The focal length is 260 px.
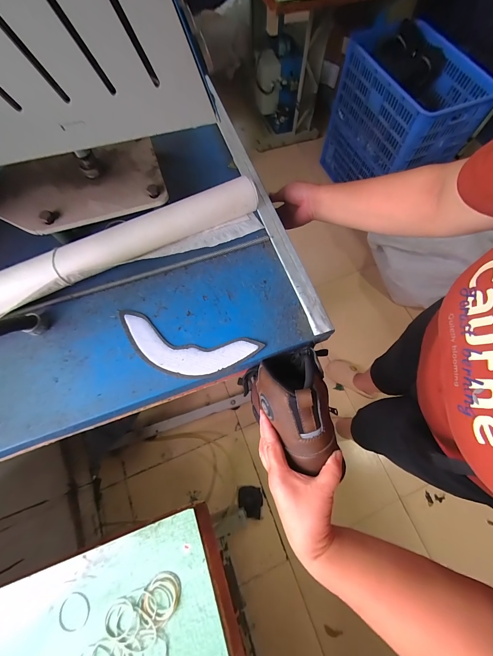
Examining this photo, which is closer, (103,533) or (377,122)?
(103,533)

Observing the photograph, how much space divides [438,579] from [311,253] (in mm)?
1333

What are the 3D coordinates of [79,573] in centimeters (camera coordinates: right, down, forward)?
(-23.7, 35.4, 39.4)

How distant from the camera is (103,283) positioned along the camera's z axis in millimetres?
397

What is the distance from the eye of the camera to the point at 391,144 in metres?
1.126

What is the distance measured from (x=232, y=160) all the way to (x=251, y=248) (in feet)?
0.637

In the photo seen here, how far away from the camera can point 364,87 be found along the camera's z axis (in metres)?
1.153

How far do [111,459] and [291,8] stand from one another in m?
1.943

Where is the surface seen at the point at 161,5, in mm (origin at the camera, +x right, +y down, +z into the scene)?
(-63, -243, 196)

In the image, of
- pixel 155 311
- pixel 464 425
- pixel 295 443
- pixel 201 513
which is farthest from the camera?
pixel 201 513

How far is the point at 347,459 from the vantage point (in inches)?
49.03

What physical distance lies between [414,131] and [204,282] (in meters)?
1.226

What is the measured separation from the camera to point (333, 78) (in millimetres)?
1524

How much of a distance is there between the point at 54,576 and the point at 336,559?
0.402 meters

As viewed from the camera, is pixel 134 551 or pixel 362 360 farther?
pixel 362 360

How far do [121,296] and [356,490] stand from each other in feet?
4.334

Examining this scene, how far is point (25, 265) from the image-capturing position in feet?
1.191

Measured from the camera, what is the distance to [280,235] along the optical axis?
42.2 centimetres

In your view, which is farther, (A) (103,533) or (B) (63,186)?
(A) (103,533)

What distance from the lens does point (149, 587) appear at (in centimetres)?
38.3

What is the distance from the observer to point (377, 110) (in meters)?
1.132

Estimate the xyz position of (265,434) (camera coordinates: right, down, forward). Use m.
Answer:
(0.028, 0.143, 0.347)

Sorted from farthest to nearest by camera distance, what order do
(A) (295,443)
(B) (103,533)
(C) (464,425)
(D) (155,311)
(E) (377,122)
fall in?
(E) (377,122) → (B) (103,533) → (D) (155,311) → (A) (295,443) → (C) (464,425)
